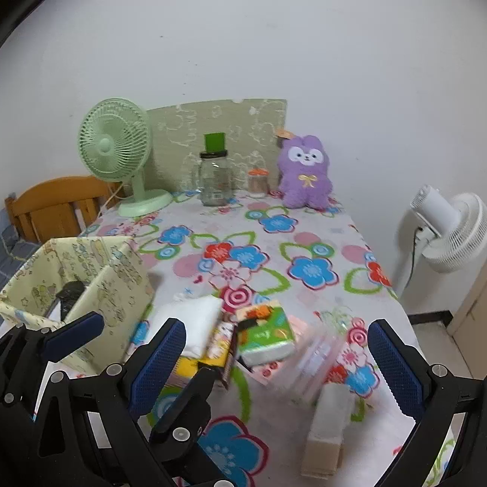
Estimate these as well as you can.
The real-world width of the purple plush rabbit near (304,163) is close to 0.117 meters.
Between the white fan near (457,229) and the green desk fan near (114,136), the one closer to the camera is the green desk fan.
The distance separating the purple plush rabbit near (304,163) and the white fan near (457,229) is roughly 0.488 meters.
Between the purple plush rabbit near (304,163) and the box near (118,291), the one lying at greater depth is the purple plush rabbit.
